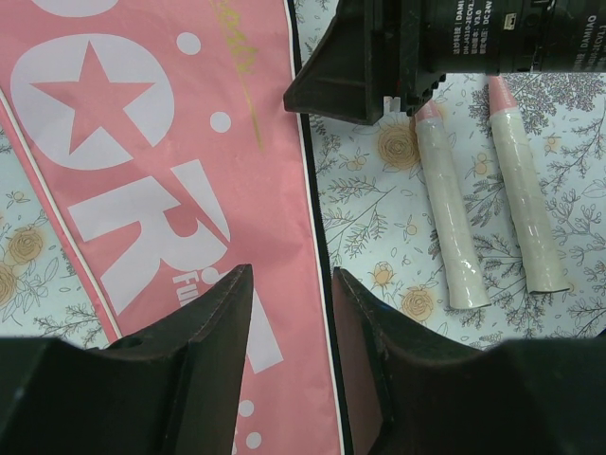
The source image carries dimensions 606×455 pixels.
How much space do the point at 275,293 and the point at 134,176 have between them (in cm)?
13.5

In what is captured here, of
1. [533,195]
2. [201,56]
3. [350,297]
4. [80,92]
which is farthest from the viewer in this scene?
[533,195]

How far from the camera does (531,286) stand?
1.008 feet

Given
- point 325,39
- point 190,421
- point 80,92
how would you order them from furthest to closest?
1. point 80,92
2. point 325,39
3. point 190,421

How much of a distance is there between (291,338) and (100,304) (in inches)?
5.63

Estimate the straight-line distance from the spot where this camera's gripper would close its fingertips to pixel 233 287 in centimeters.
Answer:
3.7

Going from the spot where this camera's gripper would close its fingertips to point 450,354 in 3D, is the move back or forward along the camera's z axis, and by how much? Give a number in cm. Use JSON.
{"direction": "back", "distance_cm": 8.1}

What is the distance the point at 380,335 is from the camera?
8.2cm

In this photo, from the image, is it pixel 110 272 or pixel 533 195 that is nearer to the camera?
pixel 110 272

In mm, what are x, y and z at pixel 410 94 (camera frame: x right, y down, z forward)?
(66, -79, 213)

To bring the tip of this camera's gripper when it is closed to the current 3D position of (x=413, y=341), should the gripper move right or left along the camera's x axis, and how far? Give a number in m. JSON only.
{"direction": "right", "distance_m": 0.026}

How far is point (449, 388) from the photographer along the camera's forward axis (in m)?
0.05

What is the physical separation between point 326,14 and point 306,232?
0.22 m

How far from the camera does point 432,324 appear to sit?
1.025ft

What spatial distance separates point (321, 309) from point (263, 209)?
0.09 metres

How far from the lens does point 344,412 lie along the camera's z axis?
0.28 metres

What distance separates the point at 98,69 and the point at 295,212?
17.4cm

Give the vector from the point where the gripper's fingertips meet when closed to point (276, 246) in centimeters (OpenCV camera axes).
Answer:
(-1.4, -0.5, 14.6)

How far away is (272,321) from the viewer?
0.29 m

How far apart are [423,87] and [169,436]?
220 mm

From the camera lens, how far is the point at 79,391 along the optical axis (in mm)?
37

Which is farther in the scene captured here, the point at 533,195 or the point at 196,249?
the point at 533,195

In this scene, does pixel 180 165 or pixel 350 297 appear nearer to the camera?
pixel 350 297

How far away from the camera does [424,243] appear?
32.4 centimetres

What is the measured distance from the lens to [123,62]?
10.18 inches

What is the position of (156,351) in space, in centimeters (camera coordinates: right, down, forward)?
(-2.6, 2.3, 6.9)

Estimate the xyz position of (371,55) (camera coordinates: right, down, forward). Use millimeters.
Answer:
(42, -97, 205)
